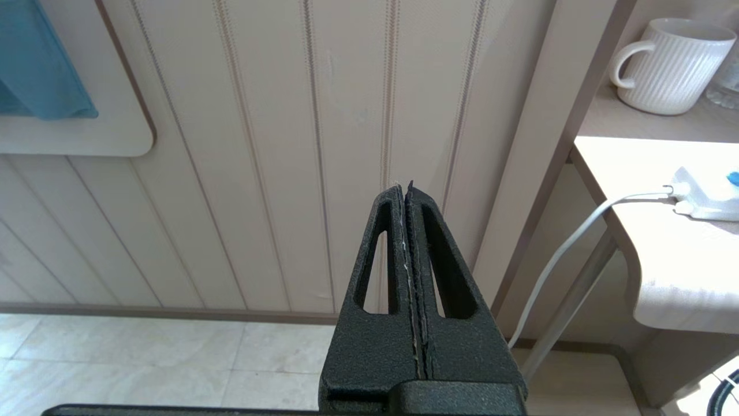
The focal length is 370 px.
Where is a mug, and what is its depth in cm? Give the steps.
Location: (683, 45)
Edge pixels: (639, 41), (706, 85)
Apparent size = sqrt((706 - 639)**2 + (85 - 41)**2) = 80 px
Physical size ~ 9.5 cm
Depth = focal length * physical size / apparent size = 370 * 9.5 / 80 = 43.9 cm
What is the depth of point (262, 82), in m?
0.56
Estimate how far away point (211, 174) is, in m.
0.67
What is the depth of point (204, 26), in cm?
50.7
